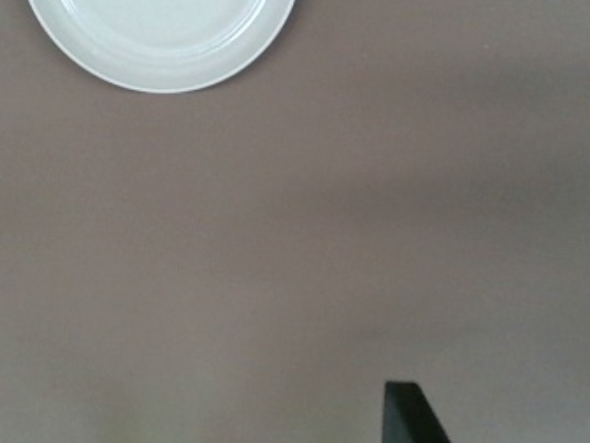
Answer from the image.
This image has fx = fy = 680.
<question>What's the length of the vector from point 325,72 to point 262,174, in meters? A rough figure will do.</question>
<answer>0.10 m.</answer>
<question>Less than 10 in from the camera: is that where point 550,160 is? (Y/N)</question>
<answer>N.</answer>
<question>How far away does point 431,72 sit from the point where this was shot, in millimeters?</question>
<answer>529 mm.</answer>
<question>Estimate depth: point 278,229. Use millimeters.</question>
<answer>576 mm.</answer>
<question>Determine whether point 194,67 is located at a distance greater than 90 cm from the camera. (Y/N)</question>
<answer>N.</answer>
